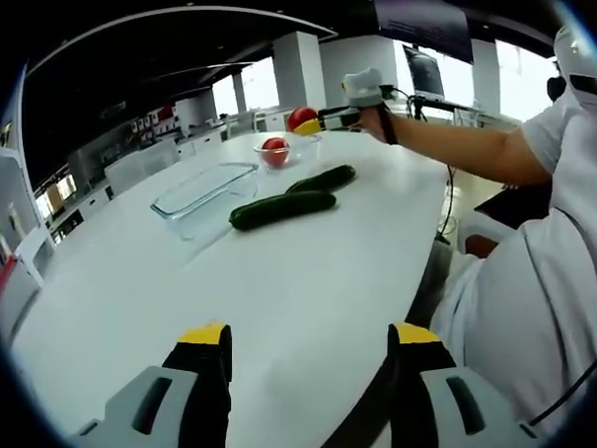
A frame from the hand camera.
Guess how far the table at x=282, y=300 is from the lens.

It's 189 mm away.

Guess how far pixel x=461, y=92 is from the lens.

It's 2348 mm away.

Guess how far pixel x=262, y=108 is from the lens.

It's 5221 mm away.

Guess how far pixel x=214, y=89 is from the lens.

It's 5546 mm away.

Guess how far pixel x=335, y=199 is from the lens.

It's 308 mm away.

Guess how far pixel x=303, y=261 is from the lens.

It's 228 mm away.

